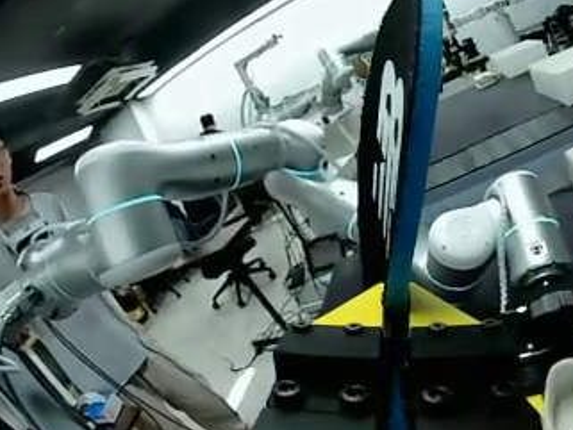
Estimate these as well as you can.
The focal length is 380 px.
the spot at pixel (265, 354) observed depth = 91.6 in.
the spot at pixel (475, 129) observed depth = 56.8 in.
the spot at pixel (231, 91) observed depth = 195.7 in.
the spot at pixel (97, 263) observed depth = 18.6 in.
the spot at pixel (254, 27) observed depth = 178.5 in.
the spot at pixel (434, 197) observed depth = 47.3 in.
